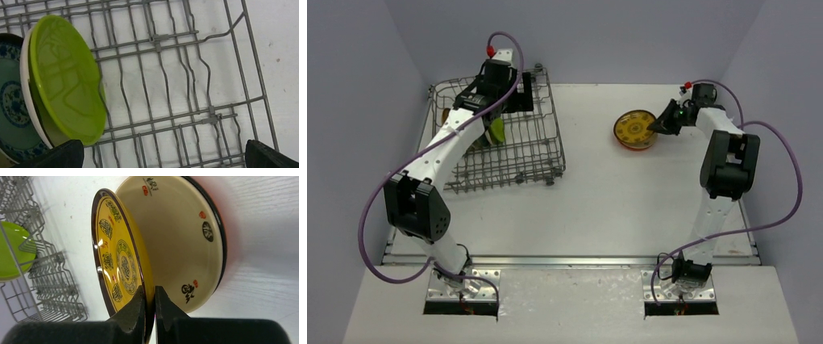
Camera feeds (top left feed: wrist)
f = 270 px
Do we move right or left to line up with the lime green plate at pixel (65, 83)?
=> left
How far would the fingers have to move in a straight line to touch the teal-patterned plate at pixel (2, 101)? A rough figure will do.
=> 22 cm
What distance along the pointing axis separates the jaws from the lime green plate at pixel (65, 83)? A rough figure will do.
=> 13 cm
